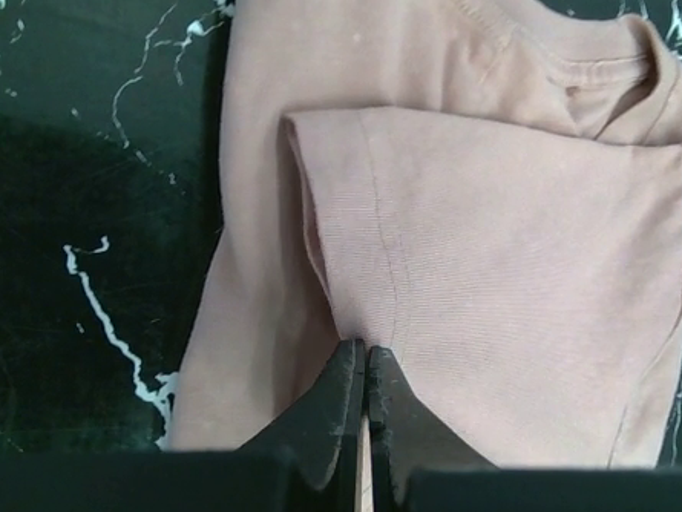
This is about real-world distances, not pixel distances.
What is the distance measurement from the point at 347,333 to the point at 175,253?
2.01 inches

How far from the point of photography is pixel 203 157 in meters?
0.164

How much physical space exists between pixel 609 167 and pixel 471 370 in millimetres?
106

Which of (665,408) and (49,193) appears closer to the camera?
(49,193)

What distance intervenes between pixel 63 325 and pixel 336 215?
74 millimetres

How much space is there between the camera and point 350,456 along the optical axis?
0.267 feet

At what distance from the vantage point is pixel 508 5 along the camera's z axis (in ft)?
0.691

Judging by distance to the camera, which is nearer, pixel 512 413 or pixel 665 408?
pixel 512 413

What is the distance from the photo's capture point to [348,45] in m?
0.176

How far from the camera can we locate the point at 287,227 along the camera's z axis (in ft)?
0.553

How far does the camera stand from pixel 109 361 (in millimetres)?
153

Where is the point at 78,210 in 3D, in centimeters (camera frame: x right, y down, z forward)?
(-6.3, -1.1, 14.9)

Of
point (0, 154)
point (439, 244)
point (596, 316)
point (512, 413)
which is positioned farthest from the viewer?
point (596, 316)

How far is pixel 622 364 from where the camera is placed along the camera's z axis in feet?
0.808

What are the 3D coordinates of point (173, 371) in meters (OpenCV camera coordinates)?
(-0.045, 0.031, 0.162)

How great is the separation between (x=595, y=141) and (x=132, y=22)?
0.567ft

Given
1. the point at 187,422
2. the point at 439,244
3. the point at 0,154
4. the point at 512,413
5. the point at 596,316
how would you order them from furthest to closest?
the point at 596,316 > the point at 512,413 > the point at 439,244 > the point at 187,422 > the point at 0,154

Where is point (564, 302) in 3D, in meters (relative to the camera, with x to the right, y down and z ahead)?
(0.087, 0.018, 0.226)

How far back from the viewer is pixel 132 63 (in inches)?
6.05

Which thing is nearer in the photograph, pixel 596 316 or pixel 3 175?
pixel 3 175

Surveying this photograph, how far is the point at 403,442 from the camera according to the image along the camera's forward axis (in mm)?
85

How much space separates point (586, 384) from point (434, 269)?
0.097 metres

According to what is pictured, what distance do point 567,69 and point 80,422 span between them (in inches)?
8.30
